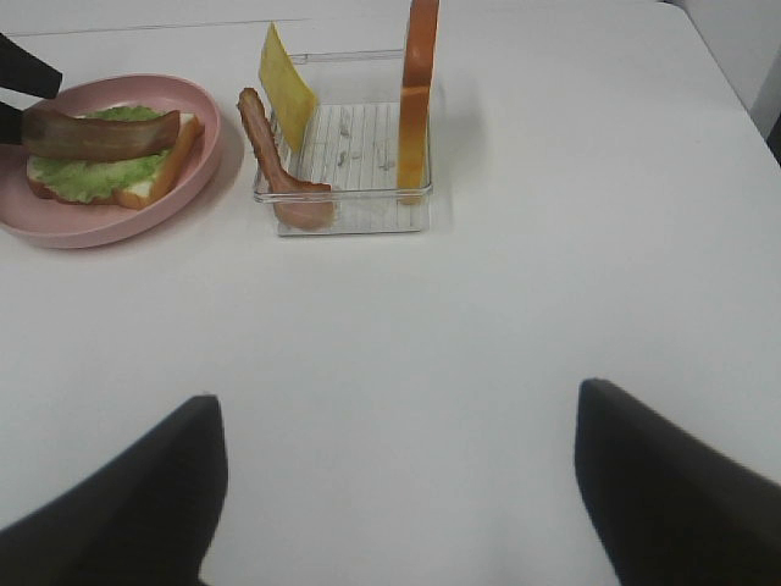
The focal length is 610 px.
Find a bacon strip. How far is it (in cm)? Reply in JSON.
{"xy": [55, 134], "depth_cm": 50.2}
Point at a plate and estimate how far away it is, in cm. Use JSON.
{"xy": [46, 222], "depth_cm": 50.0}
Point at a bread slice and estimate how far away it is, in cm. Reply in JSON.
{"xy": [137, 195], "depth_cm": 49.0}
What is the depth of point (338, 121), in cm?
57.3
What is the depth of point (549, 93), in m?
0.579
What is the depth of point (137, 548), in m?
0.082
